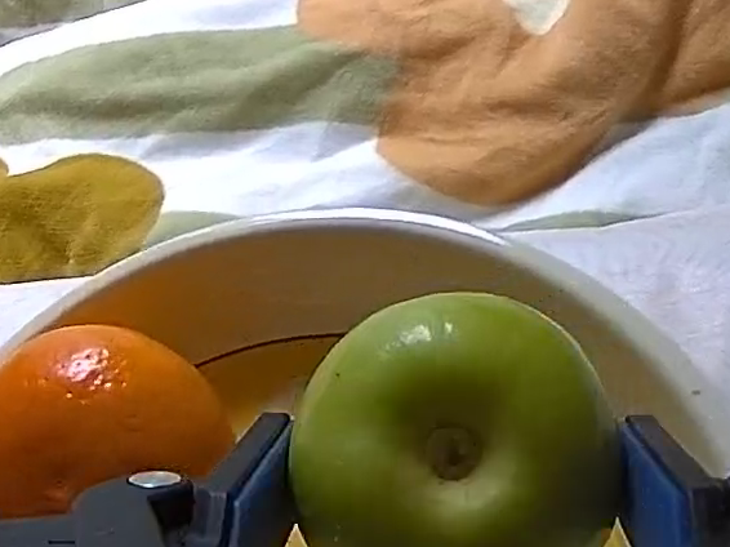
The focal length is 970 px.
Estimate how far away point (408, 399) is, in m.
0.12
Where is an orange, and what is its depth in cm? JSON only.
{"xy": [96, 401], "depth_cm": 17.8}
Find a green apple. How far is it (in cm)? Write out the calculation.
Position in the image: (453, 459)
Endpoints: (290, 476), (617, 440)
Apparent span = √((617 - 290)² + (476 - 440)²) = 329 px
True span ≈ 4.4 cm
Distance = focal length · true span / apparent span = 970 · 4.4 / 329 = 13.0 cm
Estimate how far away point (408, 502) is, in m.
0.12
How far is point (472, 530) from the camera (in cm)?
11.7
